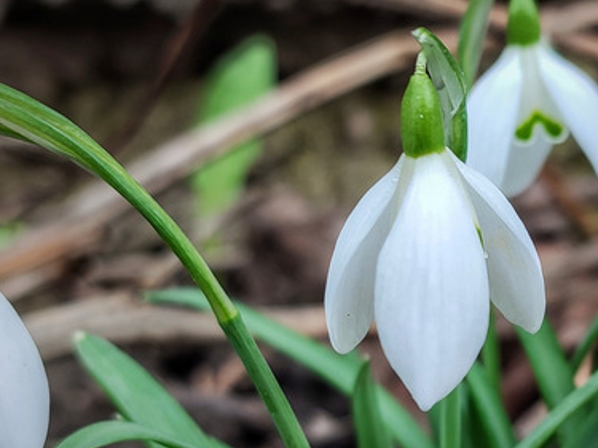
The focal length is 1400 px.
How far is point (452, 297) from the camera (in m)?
0.119
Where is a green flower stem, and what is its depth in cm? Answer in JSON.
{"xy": [232, 327], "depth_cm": 13.0}
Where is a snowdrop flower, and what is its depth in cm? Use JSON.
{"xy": [429, 259], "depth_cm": 12.0}
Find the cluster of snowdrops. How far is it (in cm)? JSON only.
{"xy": [595, 392], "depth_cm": 14.6}
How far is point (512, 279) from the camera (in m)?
0.130
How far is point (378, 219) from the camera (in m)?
0.127
